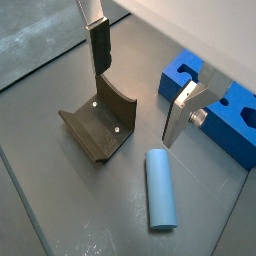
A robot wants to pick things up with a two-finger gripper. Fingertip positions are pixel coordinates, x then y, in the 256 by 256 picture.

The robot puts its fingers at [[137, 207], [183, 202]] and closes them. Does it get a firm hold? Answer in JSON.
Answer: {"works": true}

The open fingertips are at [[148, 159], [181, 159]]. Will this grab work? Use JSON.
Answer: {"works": false, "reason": "finger_hits_object"}

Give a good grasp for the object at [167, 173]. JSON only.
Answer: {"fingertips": [[141, 189], [176, 188]]}

